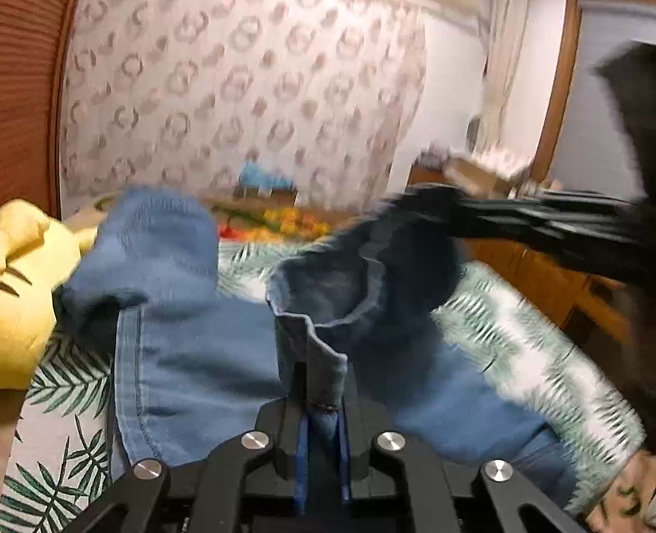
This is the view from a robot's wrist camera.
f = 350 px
Question: Okay, the spot at (205, 499) versus the spot at (200, 157): which one's closer to the camera? Answer in a sentence.
Answer: Weighing the spot at (205, 499) against the spot at (200, 157) for camera distance, the nearer is the spot at (205, 499).

Question: Tell me the distance from the camera to the spot at (175, 31). Answer in a sentence.
Answer: The camera sees the spot at (175, 31) at a depth of 1.49 m.

Question: Determine the distance from the spot at (175, 31) to the spot at (516, 47). Answer in a sentence.
Answer: The straight-line distance between the spot at (175, 31) and the spot at (516, 47) is 2.11 m.

Question: For this image, determine the depth of the spot at (104, 43). Answer in a sentence.
Answer: The scene depth at the spot at (104, 43) is 1.35 m.

Question: Which one is deeper in the image, the spot at (516, 47) or the spot at (121, 279)? Answer in a sentence.
Answer: Comparing how far the spot at (121, 279) and the spot at (516, 47) are from the camera, the farther is the spot at (516, 47).

Question: So how far is the spot at (104, 43) from the spot at (205, 499)? Answer in a sentence.
Answer: The spot at (104, 43) and the spot at (205, 499) sit about 2.23 m from each other.

Question: Estimate the true distance between the spot at (121, 279) and the spot at (258, 51). Answer in a sentence.
Answer: The direct distance between the spot at (121, 279) and the spot at (258, 51) works out to 1.94 m.

